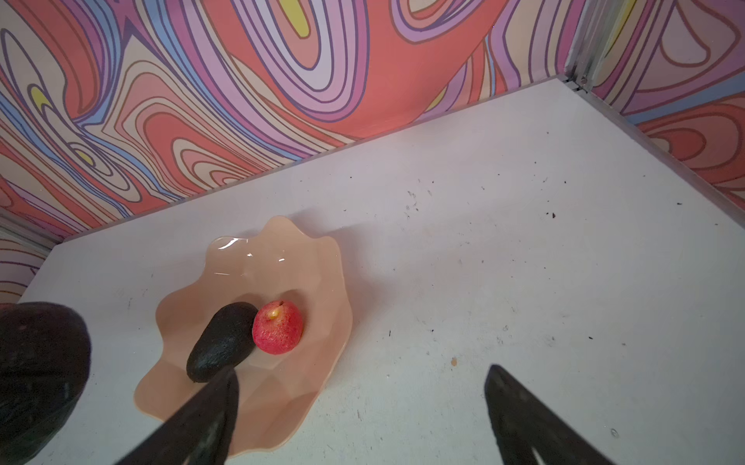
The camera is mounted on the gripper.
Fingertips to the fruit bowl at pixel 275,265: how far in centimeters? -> Approximately 31.1cm
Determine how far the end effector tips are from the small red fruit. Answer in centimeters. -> Approximately 23.4cm
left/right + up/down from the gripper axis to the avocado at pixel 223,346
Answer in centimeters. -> 15.4cm to the left and 16.0cm down
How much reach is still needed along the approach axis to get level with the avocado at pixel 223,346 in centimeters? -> Approximately 15.3cm
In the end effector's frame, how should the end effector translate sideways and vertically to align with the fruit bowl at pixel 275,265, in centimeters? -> 11.8cm to the left and 12.6cm down
